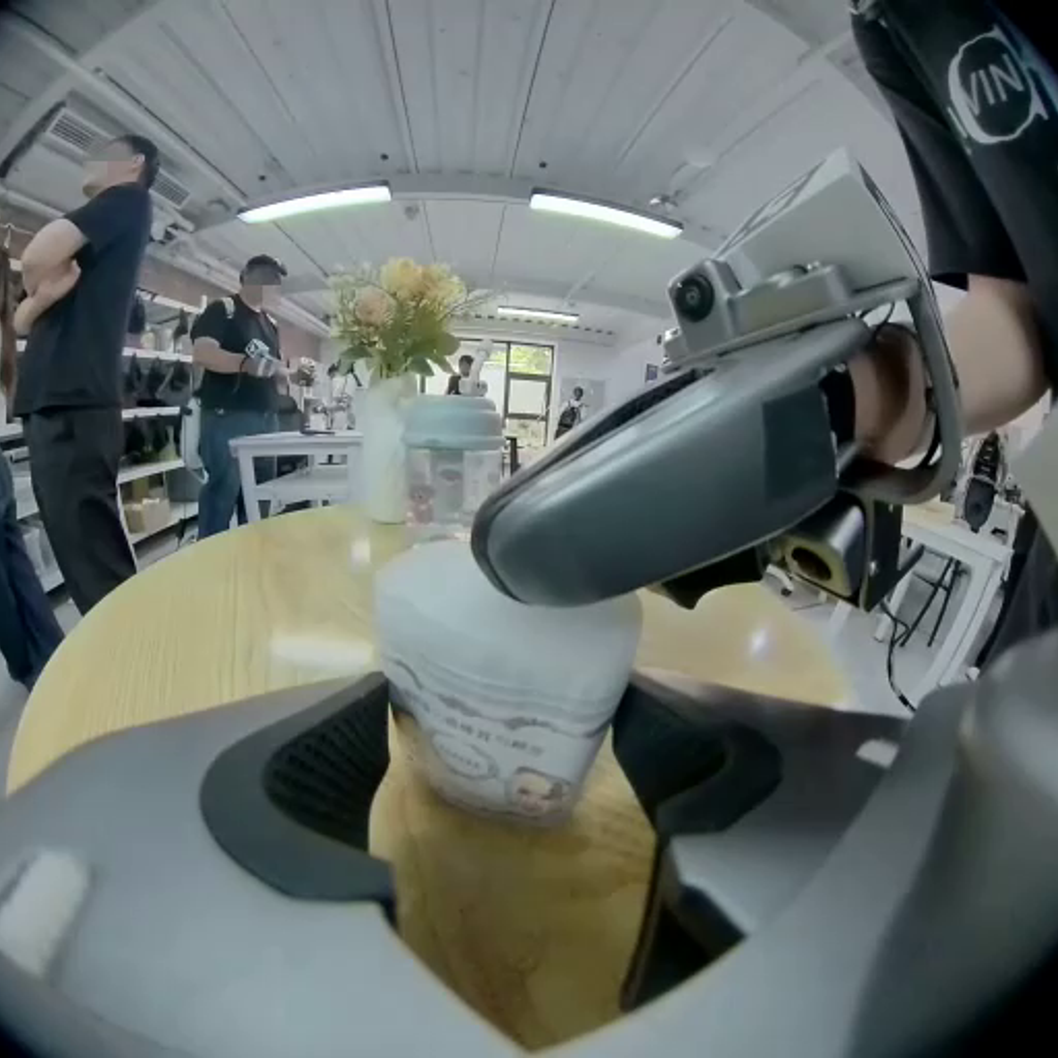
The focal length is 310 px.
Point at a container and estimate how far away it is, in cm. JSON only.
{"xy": [451, 434], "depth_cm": 25.3}
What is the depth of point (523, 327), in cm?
487.6
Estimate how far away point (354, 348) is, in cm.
29.0
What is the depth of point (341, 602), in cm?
20.0
